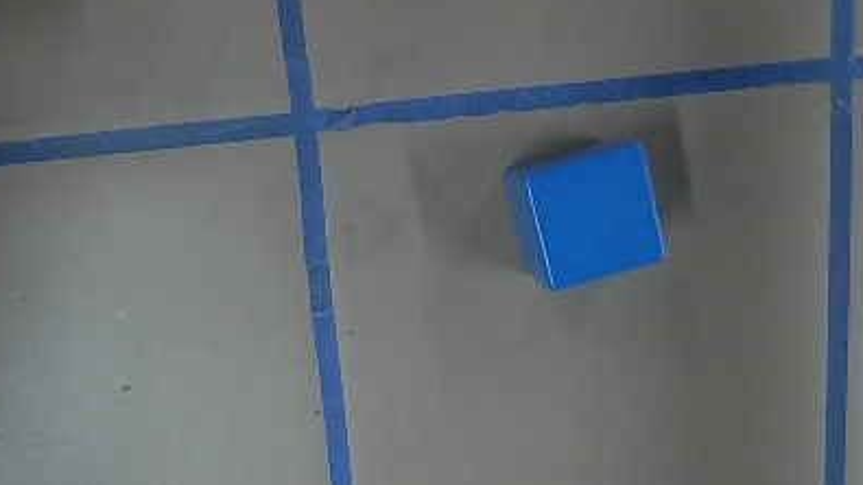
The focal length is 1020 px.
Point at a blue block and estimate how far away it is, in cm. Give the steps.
Position in the image: (584, 206)
Edges: (570, 151), (603, 276)
Size in pixels = sqrt((603 - 570)^2 + (276 - 151)^2) = 129 px
Actual size ≈ 5.1 cm
Depth = focal length * actual size / size in pixels = 1020 * 5.1 / 129 = 40.3 cm
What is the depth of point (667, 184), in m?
0.45
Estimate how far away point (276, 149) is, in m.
0.44
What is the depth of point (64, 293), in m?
0.45
